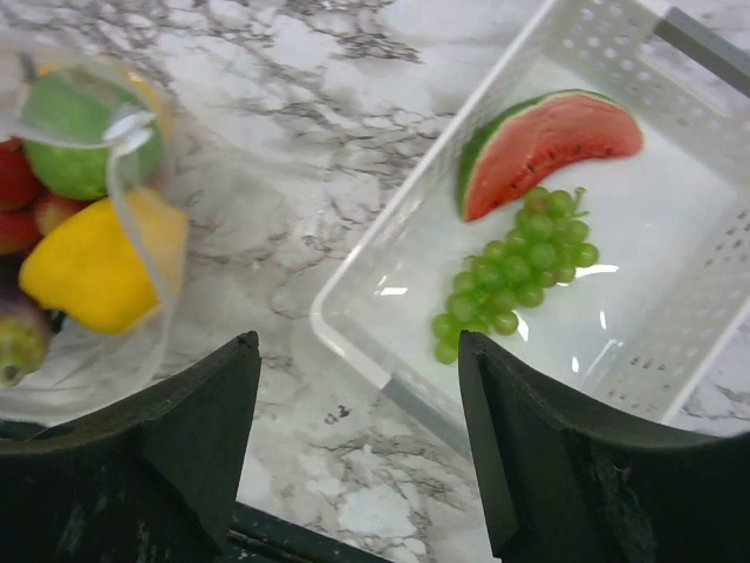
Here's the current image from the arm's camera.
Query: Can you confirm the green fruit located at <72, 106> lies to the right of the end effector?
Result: no
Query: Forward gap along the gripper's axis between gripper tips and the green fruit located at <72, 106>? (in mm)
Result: Estimated 144mm.
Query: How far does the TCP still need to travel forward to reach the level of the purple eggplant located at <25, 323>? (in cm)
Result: 5.6cm from the fingertips.
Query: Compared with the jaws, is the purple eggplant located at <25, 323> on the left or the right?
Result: Should be left.
